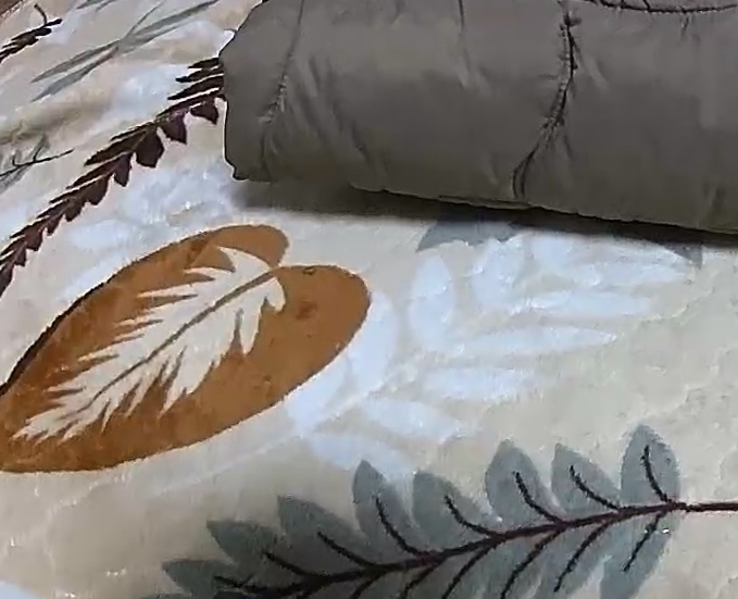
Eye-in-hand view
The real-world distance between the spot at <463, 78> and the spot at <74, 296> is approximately 18 cm.
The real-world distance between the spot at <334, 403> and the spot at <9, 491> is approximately 12 cm.
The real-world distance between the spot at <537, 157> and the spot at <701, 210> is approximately 6 cm.
